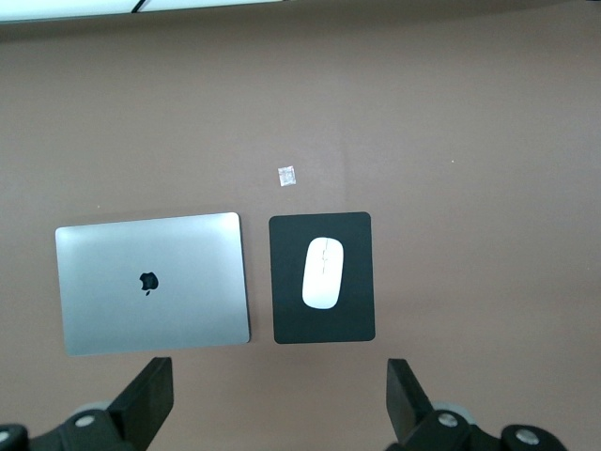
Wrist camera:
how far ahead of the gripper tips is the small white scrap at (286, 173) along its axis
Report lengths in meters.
0.432 meters
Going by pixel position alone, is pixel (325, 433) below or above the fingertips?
below
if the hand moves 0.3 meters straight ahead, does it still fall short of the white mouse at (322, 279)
yes
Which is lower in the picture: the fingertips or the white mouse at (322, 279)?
the fingertips
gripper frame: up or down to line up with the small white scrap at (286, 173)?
up
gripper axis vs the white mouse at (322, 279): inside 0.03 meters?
no
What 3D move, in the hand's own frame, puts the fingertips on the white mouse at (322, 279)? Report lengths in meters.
right: 0.039 meters / down: 0.050 meters / forward: 0.398 meters
